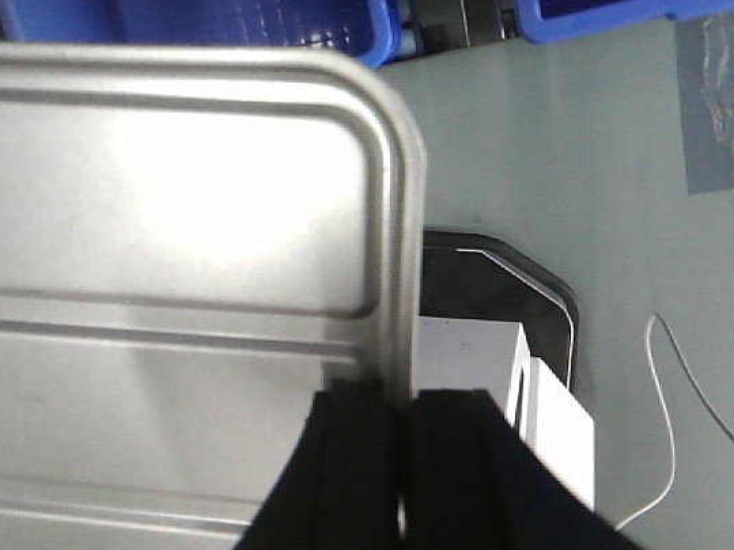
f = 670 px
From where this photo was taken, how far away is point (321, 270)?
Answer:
4.5 in.
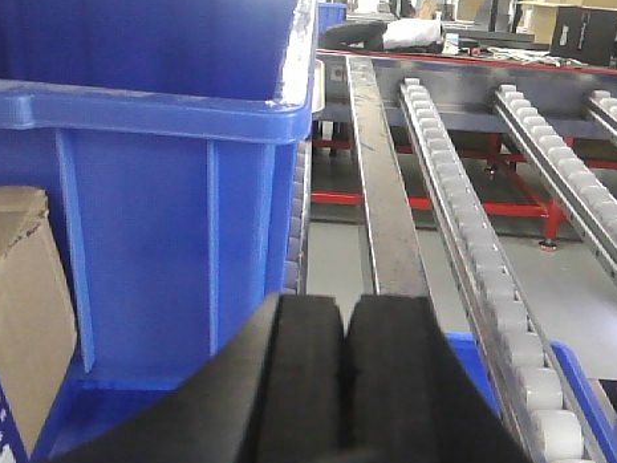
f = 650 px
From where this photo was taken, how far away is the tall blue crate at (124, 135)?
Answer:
11.9 in.
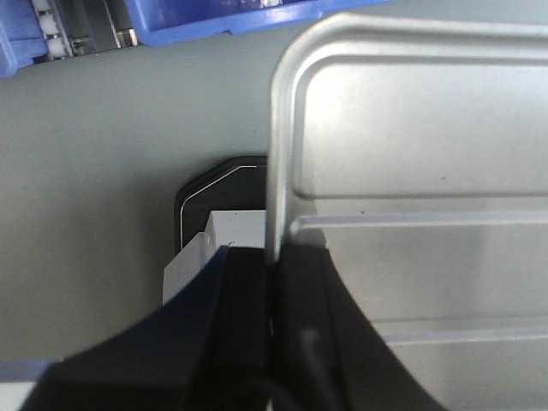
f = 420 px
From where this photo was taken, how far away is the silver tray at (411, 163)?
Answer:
5.3 in.
